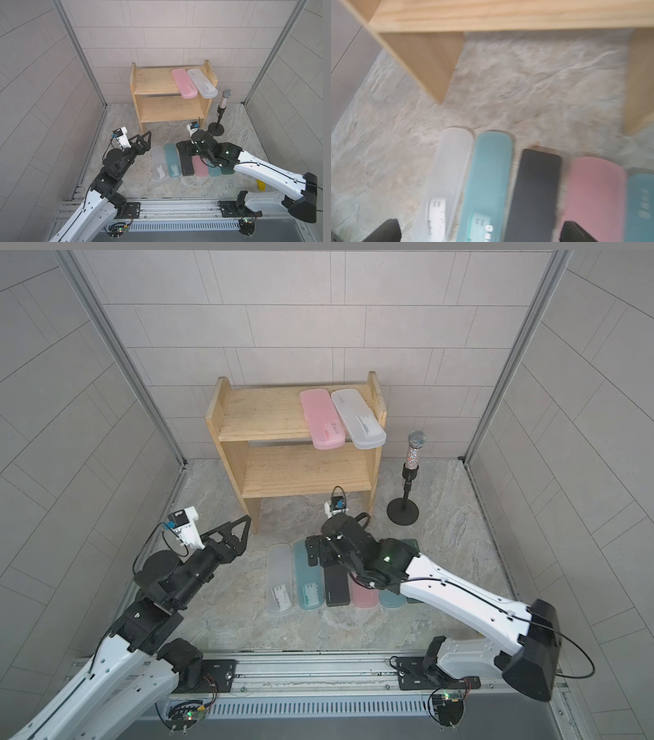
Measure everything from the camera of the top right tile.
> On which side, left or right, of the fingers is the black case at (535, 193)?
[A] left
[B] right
[B] right
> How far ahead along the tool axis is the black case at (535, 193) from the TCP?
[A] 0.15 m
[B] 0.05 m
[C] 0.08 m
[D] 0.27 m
[A] 0.15 m
